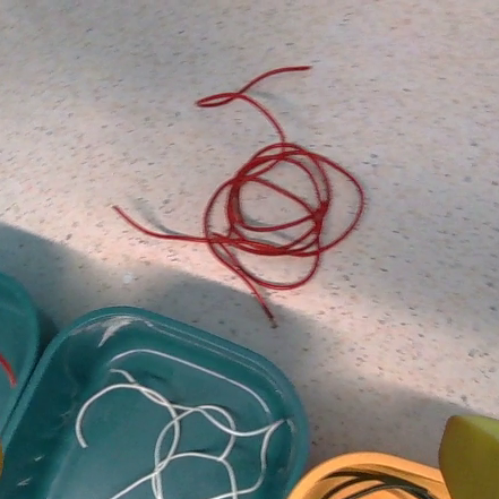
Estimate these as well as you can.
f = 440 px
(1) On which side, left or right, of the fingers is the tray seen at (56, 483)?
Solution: Left
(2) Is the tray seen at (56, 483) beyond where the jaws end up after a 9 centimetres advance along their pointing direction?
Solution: Yes
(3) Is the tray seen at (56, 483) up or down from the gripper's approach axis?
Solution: Down
